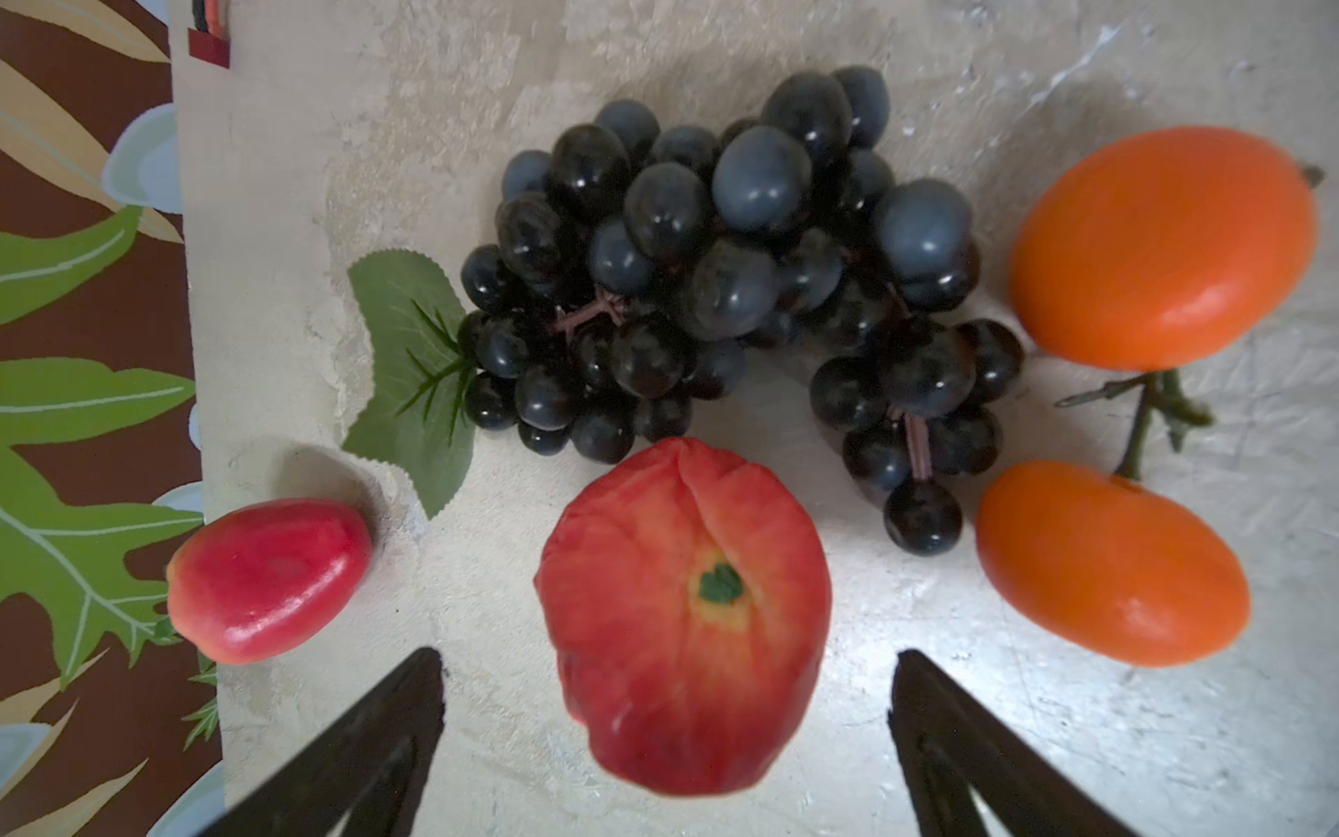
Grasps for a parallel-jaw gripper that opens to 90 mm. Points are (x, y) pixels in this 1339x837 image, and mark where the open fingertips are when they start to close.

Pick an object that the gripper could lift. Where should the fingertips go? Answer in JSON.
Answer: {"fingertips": [[561, 455], [856, 716]]}

